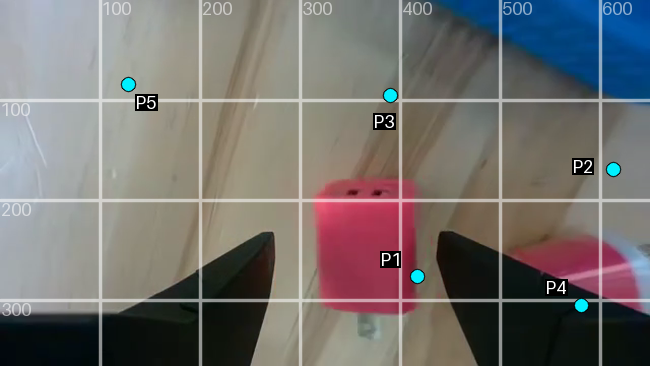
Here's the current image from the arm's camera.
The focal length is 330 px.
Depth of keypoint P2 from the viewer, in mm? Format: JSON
{"answer_mm": 130}

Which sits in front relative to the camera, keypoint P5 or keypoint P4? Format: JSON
{"answer": "keypoint P4"}

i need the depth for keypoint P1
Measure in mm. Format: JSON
{"answer_mm": 144}

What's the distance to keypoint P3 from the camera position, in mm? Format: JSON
{"answer_mm": 126}

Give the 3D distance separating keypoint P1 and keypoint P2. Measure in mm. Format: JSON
{"answer_mm": 89}

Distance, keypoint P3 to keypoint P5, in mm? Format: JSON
{"answer_mm": 102}

